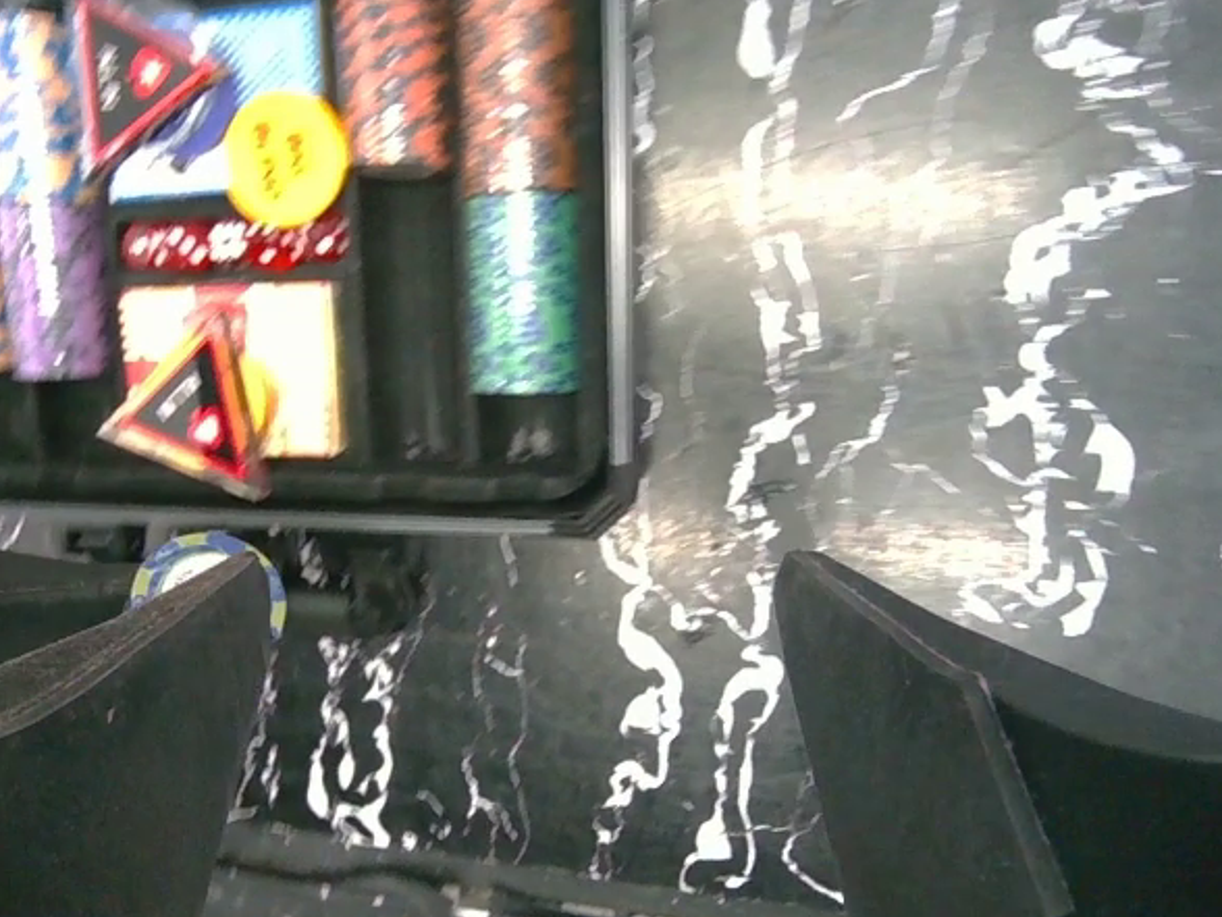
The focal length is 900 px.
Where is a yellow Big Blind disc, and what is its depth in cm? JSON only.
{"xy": [285, 159], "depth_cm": 33.3}
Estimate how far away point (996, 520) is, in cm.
33.0
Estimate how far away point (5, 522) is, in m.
0.426
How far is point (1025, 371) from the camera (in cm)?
32.0
